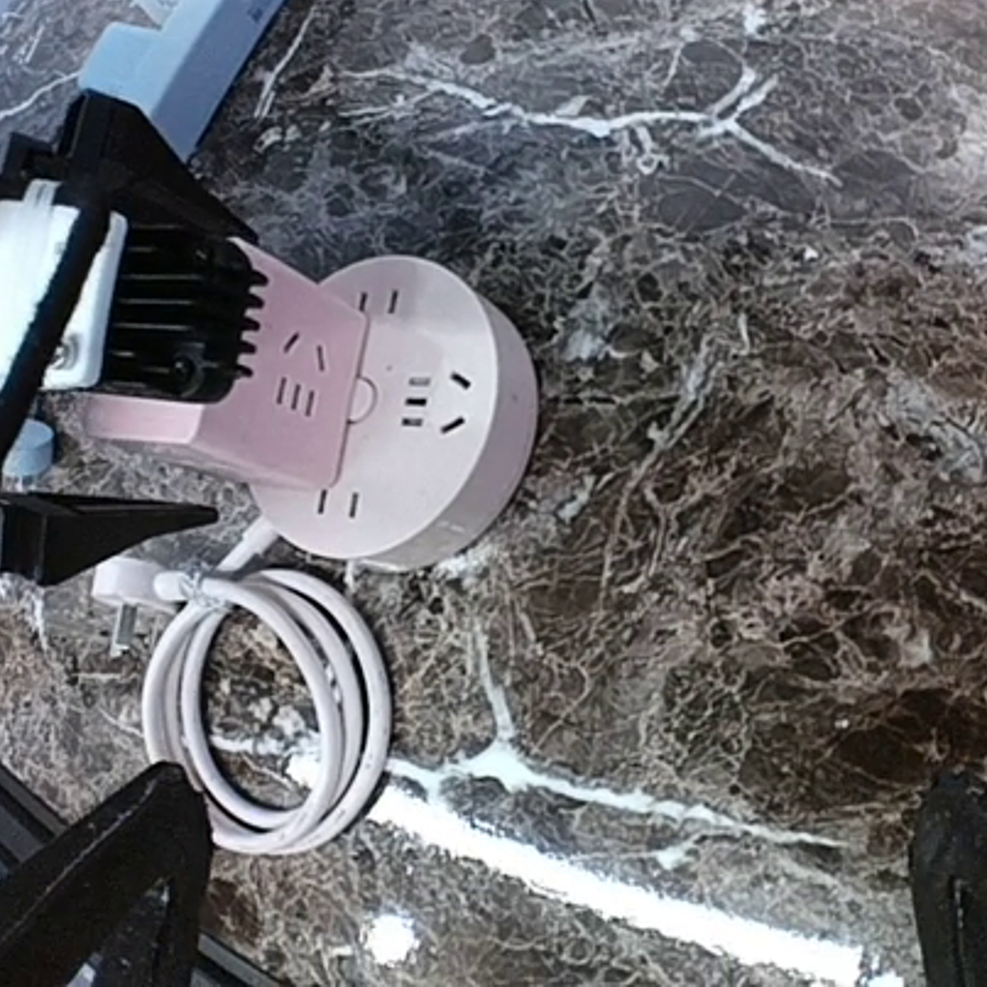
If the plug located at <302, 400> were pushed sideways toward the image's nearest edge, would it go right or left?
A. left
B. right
A. left
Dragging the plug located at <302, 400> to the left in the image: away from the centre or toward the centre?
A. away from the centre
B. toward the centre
A. away from the centre
